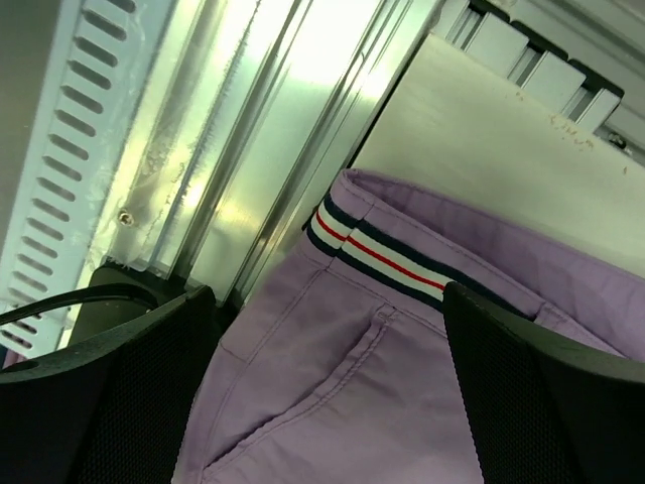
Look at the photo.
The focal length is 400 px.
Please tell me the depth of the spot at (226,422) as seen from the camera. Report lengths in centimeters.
20.6 centimeters.

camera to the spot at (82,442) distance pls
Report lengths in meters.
0.072 meters.

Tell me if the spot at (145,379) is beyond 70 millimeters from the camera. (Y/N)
Y.

